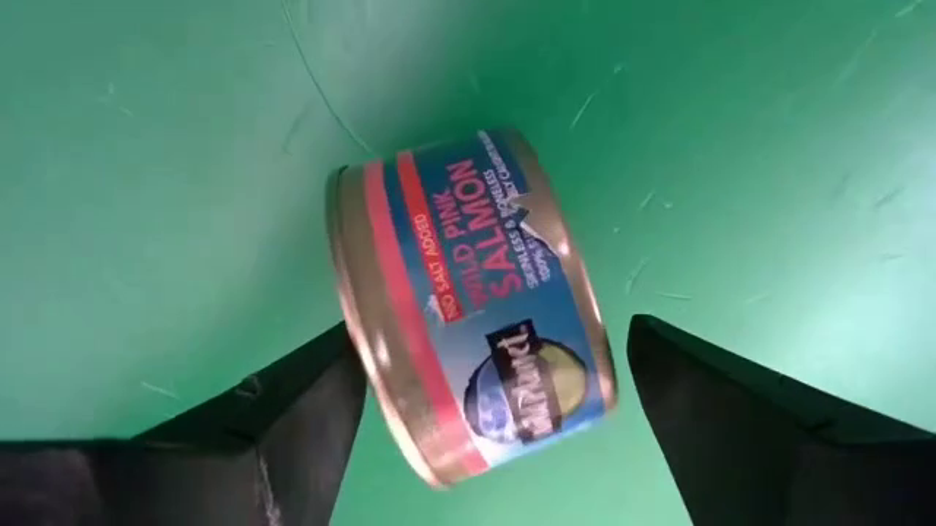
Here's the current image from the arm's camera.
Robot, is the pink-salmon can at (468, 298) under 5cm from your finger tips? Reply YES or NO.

YES

